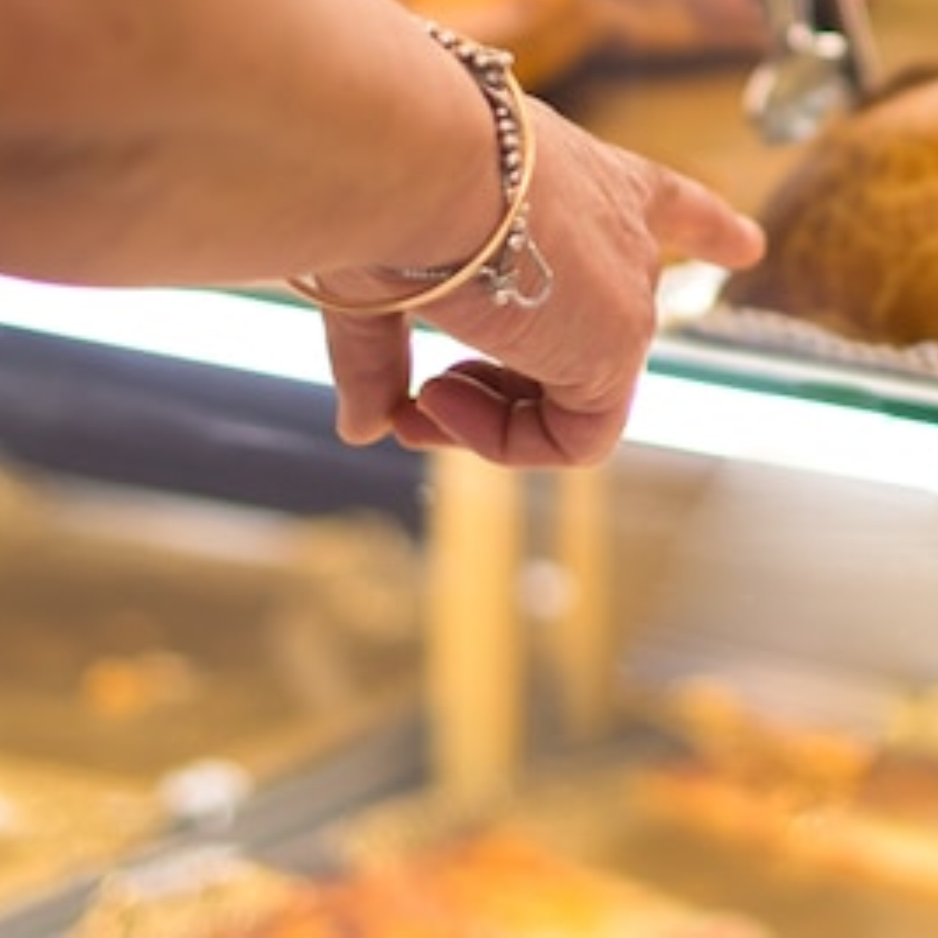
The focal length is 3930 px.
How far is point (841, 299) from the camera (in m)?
1.176
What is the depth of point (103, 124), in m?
0.838
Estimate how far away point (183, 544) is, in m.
1.596
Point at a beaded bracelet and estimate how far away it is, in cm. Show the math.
Pixel: (509, 239)
Edge pixels: (425, 306), (509, 54)
Span in the image = √((509 - 425)² + (306 - 54)²) = 266 px
Physical span ≈ 6.5 cm
Distance = focal length × physical span / span in the image = 3930 × 6.5 / 266 = 96.0 cm
